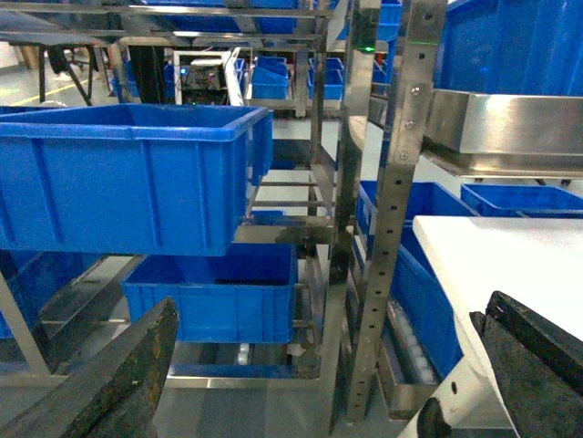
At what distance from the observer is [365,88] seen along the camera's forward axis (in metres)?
0.544

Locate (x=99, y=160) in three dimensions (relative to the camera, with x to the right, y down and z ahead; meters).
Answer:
(-0.242, -0.080, 0.438)

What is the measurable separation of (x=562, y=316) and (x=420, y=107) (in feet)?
1.154

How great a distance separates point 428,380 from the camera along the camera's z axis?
763 millimetres

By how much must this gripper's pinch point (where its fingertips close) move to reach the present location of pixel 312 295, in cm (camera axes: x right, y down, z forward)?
(2.6, 19.7, 108.2)

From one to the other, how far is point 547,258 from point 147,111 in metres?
0.851

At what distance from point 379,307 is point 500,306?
716 millimetres

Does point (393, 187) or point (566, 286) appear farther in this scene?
point (393, 187)

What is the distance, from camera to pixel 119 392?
0.236 ft

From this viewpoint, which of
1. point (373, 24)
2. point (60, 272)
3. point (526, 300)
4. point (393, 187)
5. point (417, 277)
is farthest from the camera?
point (60, 272)

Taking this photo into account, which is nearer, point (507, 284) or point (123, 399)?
point (123, 399)

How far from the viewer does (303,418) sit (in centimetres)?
104.1

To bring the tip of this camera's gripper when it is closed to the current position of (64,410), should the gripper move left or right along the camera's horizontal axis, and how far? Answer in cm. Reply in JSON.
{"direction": "left", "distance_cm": 4.9}

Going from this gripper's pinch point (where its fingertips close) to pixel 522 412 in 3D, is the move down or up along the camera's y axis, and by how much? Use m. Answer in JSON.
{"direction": "down", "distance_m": 0.021}

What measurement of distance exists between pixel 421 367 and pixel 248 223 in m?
0.494

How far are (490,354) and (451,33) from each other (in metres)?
0.731

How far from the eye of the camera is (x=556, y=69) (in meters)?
0.435

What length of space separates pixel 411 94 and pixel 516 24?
155mm

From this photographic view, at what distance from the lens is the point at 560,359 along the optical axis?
2.97 inches

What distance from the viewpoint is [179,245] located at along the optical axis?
1.603ft

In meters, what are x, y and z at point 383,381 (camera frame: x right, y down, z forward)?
(0.181, 0.343, 0.811)

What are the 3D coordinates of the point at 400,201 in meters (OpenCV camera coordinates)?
(0.176, -0.046, 0.661)

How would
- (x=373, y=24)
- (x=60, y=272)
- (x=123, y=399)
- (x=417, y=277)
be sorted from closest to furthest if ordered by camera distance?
(x=123, y=399) → (x=373, y=24) → (x=417, y=277) → (x=60, y=272)

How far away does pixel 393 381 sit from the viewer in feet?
2.462

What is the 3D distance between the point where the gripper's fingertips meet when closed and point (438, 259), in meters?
0.391

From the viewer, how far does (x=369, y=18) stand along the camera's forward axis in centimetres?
50.6
